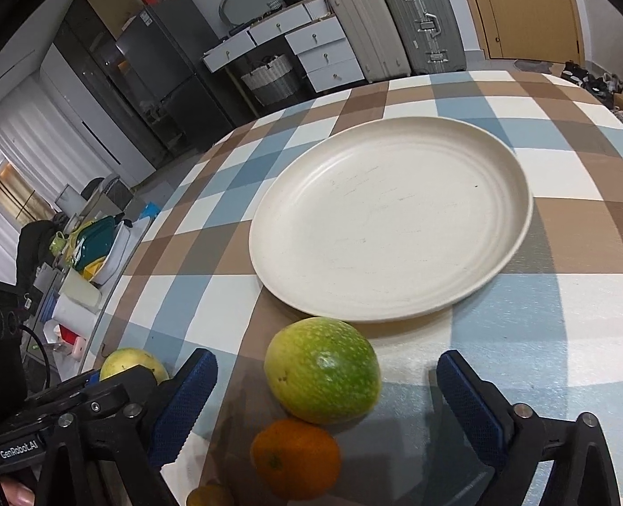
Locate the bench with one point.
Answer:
[582,370]

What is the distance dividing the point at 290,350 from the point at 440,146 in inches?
8.02

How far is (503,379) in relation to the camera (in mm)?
97

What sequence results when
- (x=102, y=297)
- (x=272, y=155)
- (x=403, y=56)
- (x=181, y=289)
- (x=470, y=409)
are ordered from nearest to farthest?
(x=470, y=409), (x=181, y=289), (x=272, y=155), (x=102, y=297), (x=403, y=56)

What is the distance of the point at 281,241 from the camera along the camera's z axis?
0.212 meters

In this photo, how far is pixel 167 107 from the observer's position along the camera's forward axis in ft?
6.242

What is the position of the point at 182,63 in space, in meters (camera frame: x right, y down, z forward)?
(-0.990, -1.457, 1.546)

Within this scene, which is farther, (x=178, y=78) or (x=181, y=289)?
(x=178, y=78)

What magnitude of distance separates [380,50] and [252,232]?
5.615 ft

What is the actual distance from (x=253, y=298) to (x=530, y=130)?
0.982ft

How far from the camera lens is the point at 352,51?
137.1 centimetres

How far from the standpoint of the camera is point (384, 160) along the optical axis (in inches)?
8.94

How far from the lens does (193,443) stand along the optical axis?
0.143 meters

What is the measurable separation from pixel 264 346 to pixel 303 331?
2.65 inches

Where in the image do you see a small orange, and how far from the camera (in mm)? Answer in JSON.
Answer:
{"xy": [296, 458], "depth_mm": 90}

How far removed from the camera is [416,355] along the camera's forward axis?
0.412 ft

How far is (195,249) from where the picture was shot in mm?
287

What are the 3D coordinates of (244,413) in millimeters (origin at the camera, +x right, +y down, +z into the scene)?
(-43, 97, 145)

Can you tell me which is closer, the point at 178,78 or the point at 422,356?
the point at 422,356

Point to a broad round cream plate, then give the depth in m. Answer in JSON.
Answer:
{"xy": [394, 218], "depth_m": 0.184}
